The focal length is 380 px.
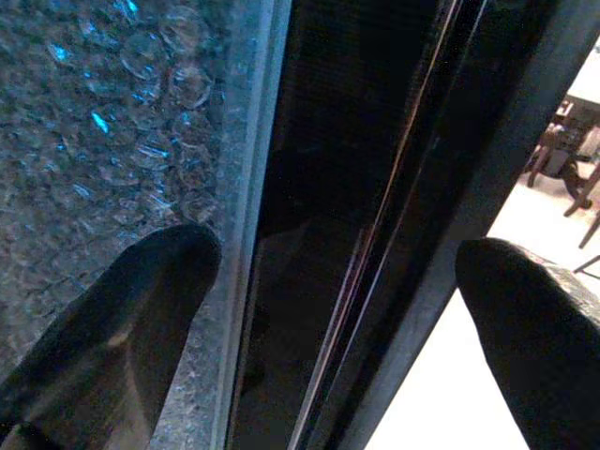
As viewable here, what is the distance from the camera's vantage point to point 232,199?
98mm

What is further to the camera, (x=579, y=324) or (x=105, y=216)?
(x=105, y=216)

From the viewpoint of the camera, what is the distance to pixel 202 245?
0.086 m

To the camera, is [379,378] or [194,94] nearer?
[194,94]

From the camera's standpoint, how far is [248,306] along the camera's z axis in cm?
14.2

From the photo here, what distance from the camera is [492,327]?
0.273 feet

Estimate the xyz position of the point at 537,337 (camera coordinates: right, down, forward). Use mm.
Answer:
(45, 22, 71)

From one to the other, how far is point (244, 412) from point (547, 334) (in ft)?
0.425

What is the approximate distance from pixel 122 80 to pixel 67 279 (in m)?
0.064

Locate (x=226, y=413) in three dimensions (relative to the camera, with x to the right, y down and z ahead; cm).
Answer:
(-3.1, 8.3, 16.2)

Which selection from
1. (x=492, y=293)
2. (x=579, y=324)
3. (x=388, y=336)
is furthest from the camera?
(x=388, y=336)

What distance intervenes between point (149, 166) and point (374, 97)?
0.058m

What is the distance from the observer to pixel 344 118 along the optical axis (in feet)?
0.300

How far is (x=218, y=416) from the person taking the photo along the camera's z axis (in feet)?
0.535

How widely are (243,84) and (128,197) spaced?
0.045 metres

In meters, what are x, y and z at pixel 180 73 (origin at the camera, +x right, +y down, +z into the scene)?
(-0.027, -0.034, 0.087)

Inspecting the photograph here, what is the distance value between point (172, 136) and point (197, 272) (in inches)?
1.32

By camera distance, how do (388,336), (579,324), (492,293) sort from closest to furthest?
(579,324) → (492,293) → (388,336)

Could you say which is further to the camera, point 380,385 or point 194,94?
point 380,385

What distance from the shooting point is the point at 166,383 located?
7.8cm

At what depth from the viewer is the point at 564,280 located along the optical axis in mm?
72

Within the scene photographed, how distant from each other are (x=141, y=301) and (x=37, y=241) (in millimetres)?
73

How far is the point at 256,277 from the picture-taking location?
0.129 metres
